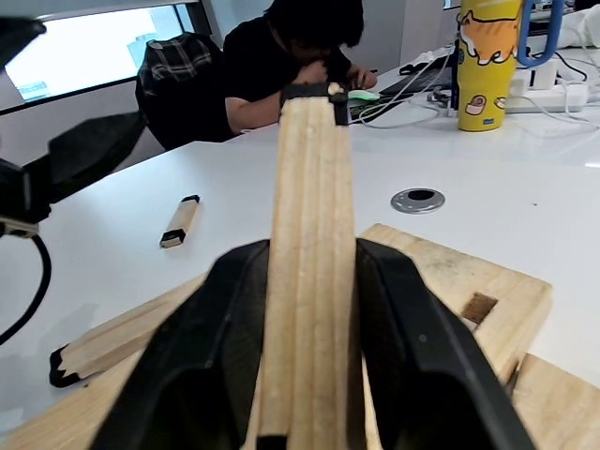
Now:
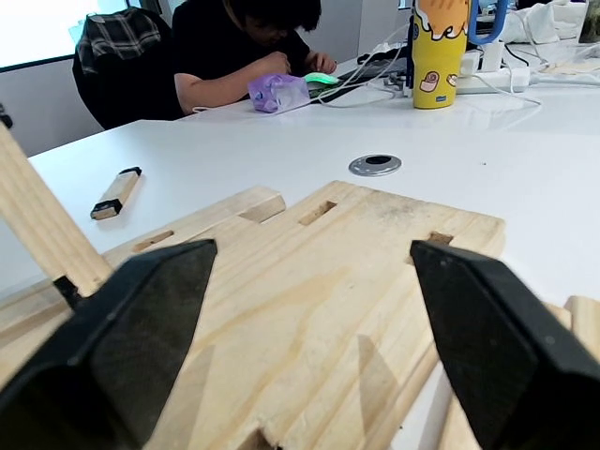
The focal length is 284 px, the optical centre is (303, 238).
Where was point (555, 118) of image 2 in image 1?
out of view
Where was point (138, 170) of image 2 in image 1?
[197, 198]
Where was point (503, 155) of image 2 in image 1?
[555, 193]
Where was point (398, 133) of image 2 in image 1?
[443, 162]
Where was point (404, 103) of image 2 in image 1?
[449, 124]
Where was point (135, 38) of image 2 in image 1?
[189, 62]
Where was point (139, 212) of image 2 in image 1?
[200, 240]
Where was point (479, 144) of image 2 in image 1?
[529, 179]
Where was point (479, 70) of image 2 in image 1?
[531, 87]
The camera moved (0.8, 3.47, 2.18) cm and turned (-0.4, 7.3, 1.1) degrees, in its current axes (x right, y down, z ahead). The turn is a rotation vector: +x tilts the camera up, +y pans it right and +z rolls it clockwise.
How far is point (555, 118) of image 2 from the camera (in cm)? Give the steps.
Match in image 1: out of view, so can't triangulate
Depth by eye ≈ 36.9 cm
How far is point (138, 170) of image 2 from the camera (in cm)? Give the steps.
Match in image 1: (197, 198)
Lens distortion: small
Without the rotation = (197, 198) rotated by (0.4, -7.3, -1.1) degrees = (152, 196)
Shift in y = 196 − 170 = 26 px
Pixels from centre = 196 − 238 = -42 px
Depth = (focal length × move down − pixels from centre × move ahead) ÷ shift = (284 × 3.47 − (-42) × 2.18) ÷ 26 = (985.48 − (-91.56)) ÷ 26 = 1077.04 ÷ 26 = 41.4 cm
